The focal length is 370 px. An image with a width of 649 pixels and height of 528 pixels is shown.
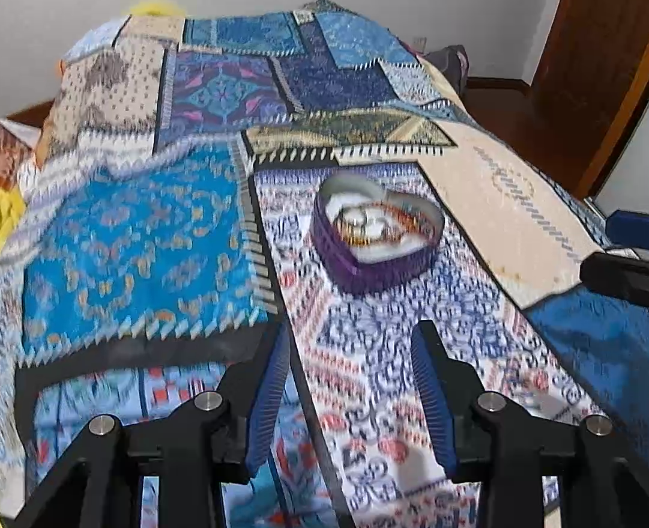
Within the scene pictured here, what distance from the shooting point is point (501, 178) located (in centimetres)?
37.4

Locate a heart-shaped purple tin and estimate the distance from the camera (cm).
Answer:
(376, 236), 25.9 cm

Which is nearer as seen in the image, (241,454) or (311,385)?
(241,454)

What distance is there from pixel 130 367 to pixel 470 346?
0.216 m

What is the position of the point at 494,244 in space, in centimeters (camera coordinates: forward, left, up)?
(30.6, -15.1, 1.6)

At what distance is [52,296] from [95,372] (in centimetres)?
9.3

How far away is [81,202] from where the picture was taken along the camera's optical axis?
32.2 centimetres

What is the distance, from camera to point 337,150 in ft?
1.197

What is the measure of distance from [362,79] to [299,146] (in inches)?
14.32

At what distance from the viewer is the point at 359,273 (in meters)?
0.239

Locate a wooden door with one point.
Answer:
(627,2)

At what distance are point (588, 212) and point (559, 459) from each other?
427mm

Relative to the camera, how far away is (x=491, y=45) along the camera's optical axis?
163.2 centimetres

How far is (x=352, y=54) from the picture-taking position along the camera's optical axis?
66.1cm

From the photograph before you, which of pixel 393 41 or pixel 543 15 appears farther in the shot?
pixel 543 15

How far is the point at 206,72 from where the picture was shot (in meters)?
0.546

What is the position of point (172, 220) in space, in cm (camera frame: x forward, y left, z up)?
(30.3, 13.3, 3.6)

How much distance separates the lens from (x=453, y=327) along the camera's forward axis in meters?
0.239

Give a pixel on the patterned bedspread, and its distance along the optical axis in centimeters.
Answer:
(158, 242), 27.8 centimeters

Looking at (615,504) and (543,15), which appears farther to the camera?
(543,15)
